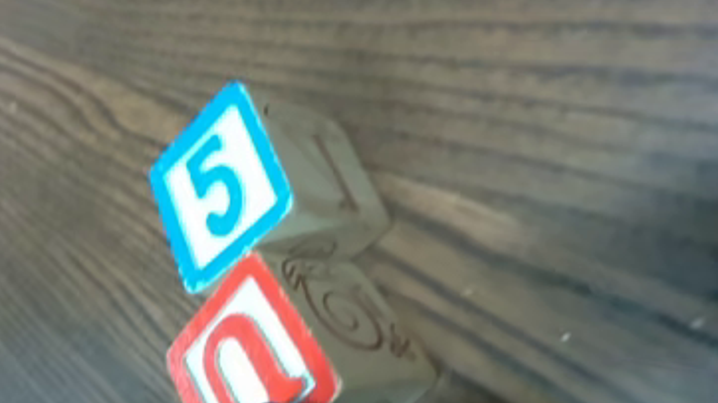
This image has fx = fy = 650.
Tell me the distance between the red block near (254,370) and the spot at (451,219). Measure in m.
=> approximately 0.046 m
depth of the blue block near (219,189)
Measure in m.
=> approximately 0.116 m
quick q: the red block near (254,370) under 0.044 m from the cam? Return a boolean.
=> false
